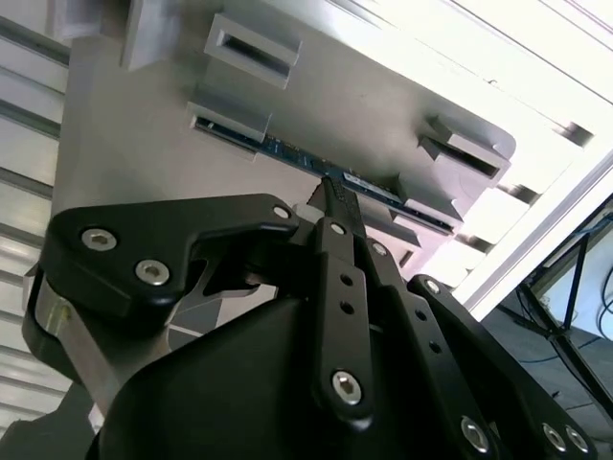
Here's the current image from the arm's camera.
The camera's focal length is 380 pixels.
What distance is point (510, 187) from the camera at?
217 mm
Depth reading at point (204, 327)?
222 mm
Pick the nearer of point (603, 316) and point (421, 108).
point (421, 108)
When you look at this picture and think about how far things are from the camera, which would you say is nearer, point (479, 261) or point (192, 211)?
point (192, 211)
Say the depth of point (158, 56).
162 mm
